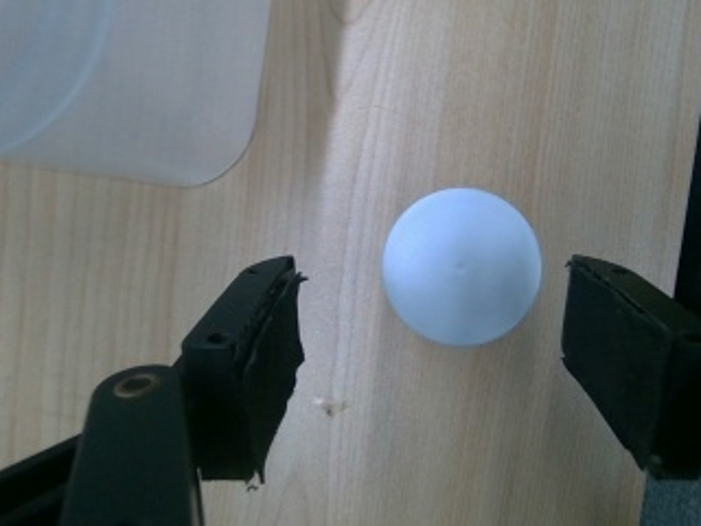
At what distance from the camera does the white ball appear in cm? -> 12.1 cm.
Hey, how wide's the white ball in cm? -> 3.9 cm.
